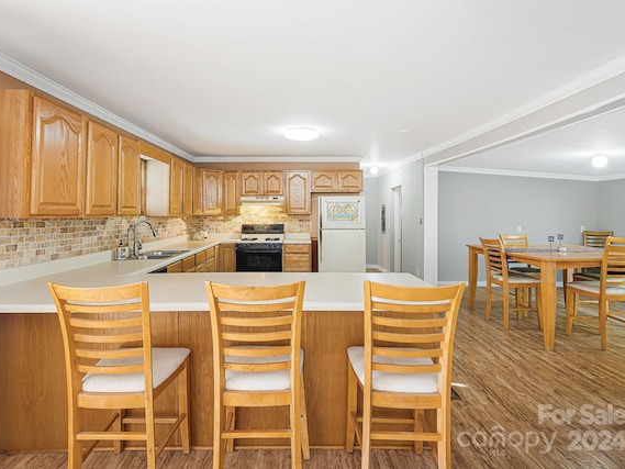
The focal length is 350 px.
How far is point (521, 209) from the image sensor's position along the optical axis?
673 cm

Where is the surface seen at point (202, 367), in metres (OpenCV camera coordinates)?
(-0.62, 0.75, 1.96)

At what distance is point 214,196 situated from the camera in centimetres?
540

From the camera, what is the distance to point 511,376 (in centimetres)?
294

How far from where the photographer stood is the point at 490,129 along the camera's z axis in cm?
373

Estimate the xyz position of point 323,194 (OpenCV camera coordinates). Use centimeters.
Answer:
(17, -64, 569)

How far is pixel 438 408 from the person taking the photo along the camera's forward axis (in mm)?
1536

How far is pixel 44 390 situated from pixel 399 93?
121 inches

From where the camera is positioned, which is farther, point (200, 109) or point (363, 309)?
point (200, 109)

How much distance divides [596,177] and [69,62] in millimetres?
8430

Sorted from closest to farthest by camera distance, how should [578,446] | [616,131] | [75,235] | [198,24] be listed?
[198,24] → [578,446] → [75,235] → [616,131]

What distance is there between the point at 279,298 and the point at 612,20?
2.13m

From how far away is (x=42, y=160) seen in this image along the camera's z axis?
6.38 ft

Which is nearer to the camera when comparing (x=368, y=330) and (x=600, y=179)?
(x=368, y=330)

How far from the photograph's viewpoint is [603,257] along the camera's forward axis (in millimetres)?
3558

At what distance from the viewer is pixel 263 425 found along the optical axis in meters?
1.98

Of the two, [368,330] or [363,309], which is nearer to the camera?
[368,330]

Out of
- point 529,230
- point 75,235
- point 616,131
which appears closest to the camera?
point 75,235

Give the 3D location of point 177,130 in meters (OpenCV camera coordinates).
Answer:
(-1.55, -1.19, 3.94)

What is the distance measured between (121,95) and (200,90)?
692 mm

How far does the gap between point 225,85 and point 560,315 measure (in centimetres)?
489

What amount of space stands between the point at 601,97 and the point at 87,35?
3.22 meters

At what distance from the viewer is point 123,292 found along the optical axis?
1.42m
